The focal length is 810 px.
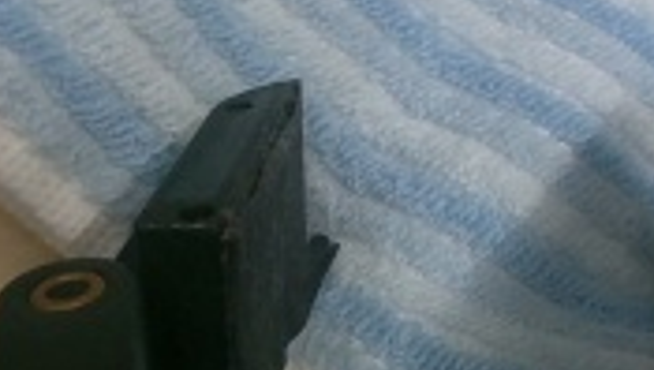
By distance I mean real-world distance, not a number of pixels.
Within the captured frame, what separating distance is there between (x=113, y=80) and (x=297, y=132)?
2.5 centimetres

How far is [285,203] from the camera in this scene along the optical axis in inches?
3.43

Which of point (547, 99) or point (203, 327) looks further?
point (547, 99)

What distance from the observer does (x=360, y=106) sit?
10.8 cm

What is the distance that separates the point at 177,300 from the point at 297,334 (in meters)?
0.022

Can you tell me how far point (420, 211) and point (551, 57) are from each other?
0.034 meters

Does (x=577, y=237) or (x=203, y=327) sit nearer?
(x=203, y=327)

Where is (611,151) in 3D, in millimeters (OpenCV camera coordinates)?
(38, -4, 106)

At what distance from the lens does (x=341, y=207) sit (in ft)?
0.331

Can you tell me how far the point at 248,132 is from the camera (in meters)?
0.087

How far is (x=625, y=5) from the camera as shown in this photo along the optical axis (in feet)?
0.408

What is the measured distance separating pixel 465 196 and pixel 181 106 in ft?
0.121

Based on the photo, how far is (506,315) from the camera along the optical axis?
9.6cm

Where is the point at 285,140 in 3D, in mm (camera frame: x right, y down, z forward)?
(-4, -5, 88)

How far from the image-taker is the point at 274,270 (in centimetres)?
8.2

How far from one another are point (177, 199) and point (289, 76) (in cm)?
3.8

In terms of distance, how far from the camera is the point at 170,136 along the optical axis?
0.100 m

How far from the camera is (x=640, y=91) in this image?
0.115 meters

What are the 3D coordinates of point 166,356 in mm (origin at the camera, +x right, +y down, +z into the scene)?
(-14, 15, 73)
